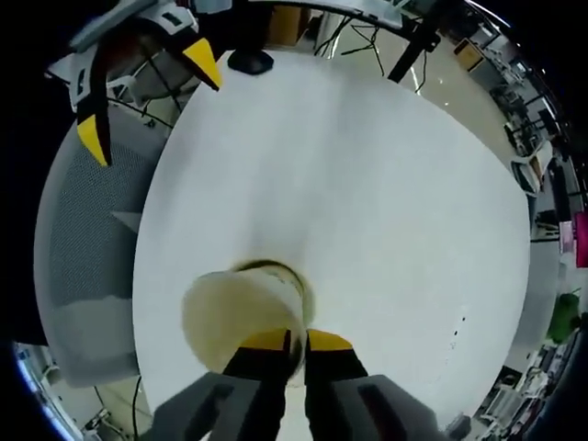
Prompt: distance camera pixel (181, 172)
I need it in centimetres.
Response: 23.3 cm

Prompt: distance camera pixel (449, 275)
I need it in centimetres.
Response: 25.8 cm

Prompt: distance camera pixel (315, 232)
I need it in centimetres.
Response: 24.2 cm

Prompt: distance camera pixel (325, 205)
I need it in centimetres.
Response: 24.6 cm

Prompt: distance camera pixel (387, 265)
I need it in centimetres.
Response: 24.8 cm

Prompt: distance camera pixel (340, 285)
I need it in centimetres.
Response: 24.0 cm

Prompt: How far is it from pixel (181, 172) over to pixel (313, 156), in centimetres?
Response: 19.2 cm

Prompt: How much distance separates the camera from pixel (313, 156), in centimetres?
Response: 25.0 cm

